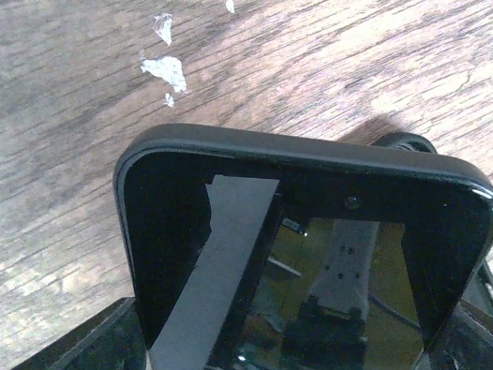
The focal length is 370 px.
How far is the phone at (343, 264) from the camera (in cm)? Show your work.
Actual size ≈ 7.5 cm
Opposite edges: (130, 263), (480, 265)
Size in the image = √((480 - 130)² + (265 - 263)²) = 350 px
Depth = focal length · actual size / size in the image = 370 · 7.5 / 350 = 7.9 cm
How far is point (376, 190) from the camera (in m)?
0.07
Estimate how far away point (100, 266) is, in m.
0.14
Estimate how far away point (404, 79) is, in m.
0.15
